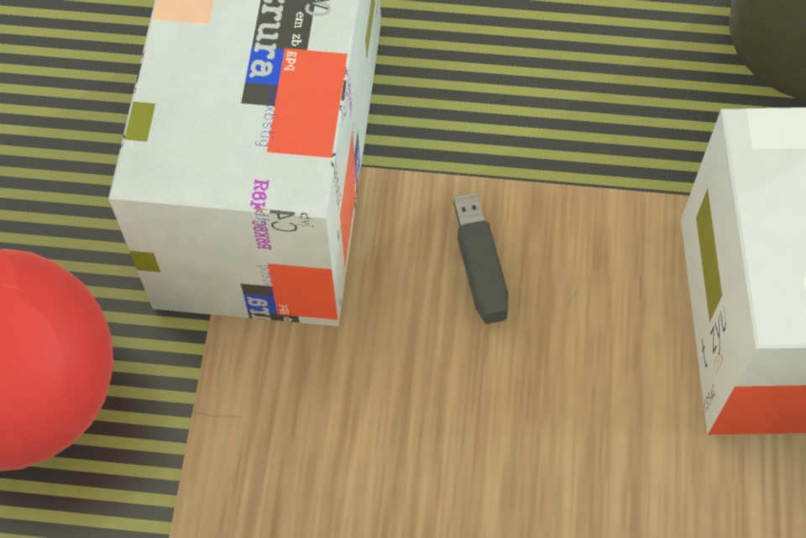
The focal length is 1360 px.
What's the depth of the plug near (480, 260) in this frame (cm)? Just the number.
43.9

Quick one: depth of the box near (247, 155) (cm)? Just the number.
38.5

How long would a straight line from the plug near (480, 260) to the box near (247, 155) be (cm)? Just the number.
9.3

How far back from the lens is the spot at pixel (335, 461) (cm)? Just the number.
42.1

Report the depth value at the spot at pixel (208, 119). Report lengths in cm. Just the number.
39.0

